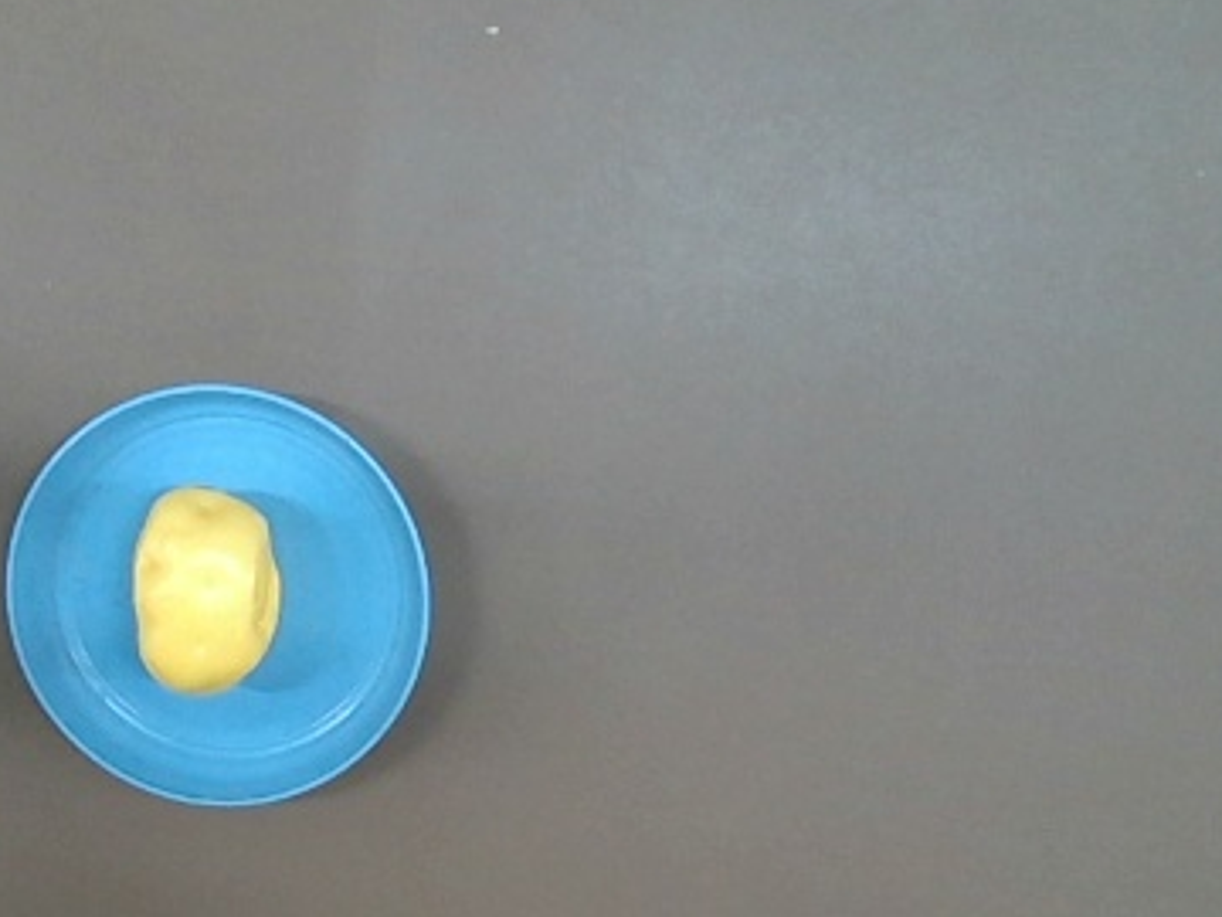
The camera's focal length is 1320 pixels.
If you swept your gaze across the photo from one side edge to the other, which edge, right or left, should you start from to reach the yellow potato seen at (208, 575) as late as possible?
right
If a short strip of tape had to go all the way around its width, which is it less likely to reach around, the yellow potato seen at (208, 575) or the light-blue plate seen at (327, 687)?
the light-blue plate
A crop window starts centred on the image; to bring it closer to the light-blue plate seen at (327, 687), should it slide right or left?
left
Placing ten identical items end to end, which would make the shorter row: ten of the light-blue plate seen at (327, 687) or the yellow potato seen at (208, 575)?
the yellow potato
